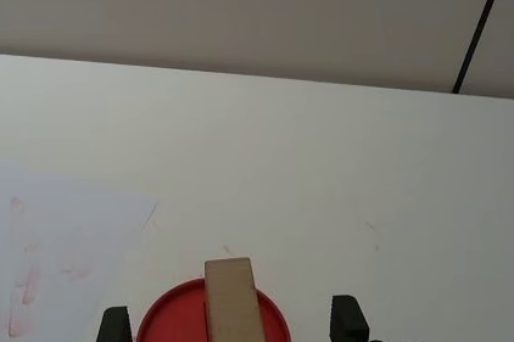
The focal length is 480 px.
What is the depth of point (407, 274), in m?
0.25
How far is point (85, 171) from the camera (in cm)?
29.8
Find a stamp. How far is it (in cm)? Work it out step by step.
Position in the image: (235, 330)
Edge pixels: (208, 334), (262, 328)
Apparent span = √((262 - 208)² + (334 - 328)²) = 54 px
Real span ≈ 2.0 cm
Distance from the camera = focal length · real span / apparent span = 480 · 2.0 / 54 = 17.8 cm
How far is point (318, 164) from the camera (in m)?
0.30
